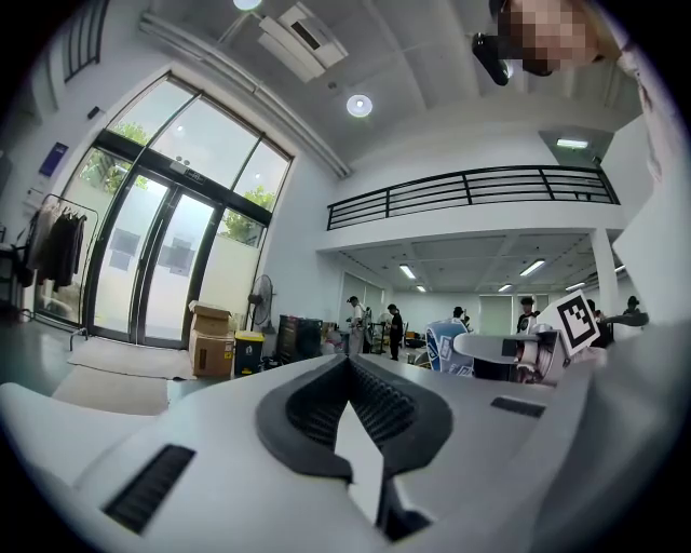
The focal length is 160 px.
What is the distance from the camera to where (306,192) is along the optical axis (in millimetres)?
3439

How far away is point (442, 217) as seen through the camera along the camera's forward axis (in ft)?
7.30

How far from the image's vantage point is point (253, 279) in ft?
9.02

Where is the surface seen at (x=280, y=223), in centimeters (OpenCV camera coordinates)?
(-125.6, -101.4, 294.3)

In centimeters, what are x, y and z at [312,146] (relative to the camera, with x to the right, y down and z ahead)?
(-78.0, -308.2, 325.3)

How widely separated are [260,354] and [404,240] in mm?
2740

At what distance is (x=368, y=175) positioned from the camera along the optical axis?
11.850ft

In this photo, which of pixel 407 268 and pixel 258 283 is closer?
pixel 258 283

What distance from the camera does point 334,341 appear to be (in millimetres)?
3444

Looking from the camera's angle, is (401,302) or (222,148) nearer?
(222,148)

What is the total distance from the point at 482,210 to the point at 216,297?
4.28 metres

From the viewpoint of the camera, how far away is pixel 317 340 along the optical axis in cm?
269.2

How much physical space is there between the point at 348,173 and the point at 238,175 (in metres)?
2.78

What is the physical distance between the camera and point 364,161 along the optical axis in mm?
3675

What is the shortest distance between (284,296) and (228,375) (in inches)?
65.36

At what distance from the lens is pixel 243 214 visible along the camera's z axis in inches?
100.54

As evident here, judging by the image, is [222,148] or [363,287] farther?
[363,287]
